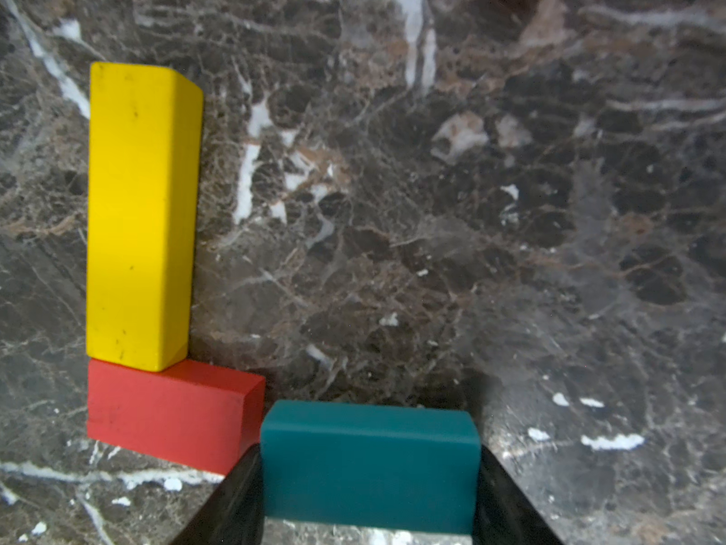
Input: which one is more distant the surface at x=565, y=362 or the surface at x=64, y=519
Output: The surface at x=64, y=519
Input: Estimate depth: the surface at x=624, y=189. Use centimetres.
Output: 9.0 cm
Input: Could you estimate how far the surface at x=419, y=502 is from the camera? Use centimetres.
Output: 8.2 cm
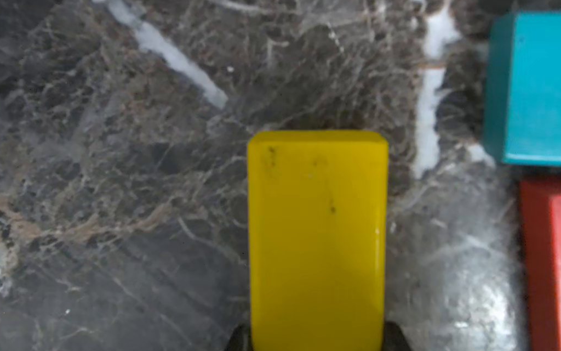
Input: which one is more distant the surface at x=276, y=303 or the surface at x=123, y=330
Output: The surface at x=123, y=330
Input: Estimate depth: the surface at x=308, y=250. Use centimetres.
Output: 8.1 cm
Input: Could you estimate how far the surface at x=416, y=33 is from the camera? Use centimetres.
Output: 8.5 cm
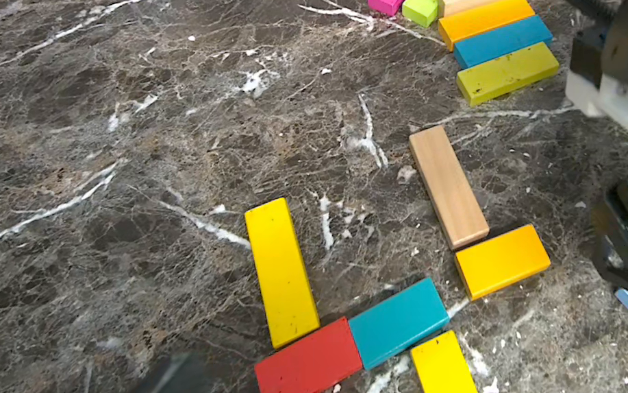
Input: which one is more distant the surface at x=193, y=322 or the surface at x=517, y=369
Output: The surface at x=193, y=322
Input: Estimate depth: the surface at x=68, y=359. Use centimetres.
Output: 35.6 cm
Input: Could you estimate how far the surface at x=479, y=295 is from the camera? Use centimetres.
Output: 30.7 cm
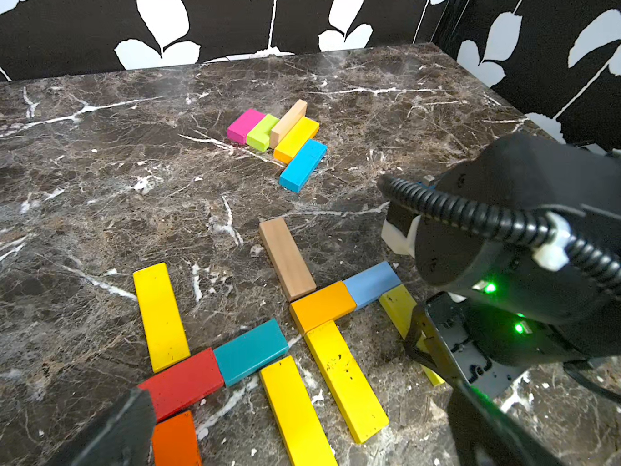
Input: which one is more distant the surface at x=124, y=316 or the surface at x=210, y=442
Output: The surface at x=124, y=316
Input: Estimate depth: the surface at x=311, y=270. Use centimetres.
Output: 33.6 cm
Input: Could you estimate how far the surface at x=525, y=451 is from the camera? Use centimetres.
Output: 6.9 cm
